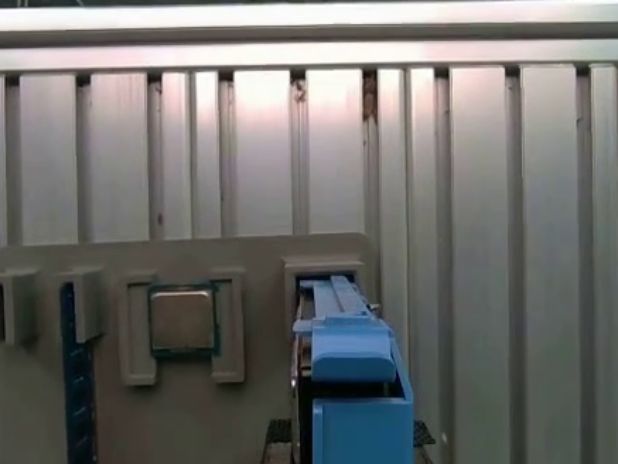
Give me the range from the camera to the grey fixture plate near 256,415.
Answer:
304 mm.
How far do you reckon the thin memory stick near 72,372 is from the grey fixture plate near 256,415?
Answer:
98 mm.
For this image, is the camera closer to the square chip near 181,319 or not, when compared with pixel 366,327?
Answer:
Nope.
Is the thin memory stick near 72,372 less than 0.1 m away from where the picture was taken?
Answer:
Nope.
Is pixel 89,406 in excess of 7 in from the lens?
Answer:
Yep.
